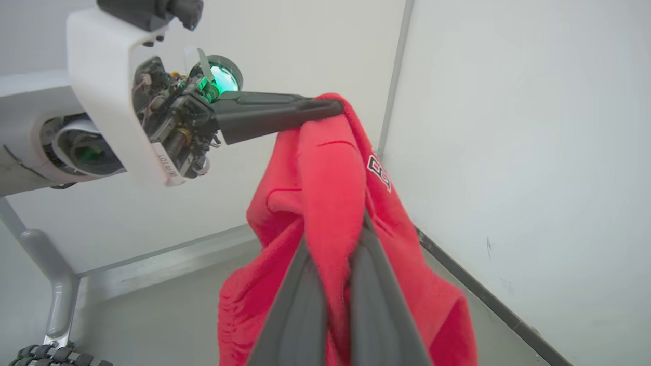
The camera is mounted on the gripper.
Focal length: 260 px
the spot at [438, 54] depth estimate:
0.79 m
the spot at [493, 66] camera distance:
0.65 m
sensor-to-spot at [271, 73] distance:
0.66 m
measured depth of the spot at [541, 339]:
0.58 m
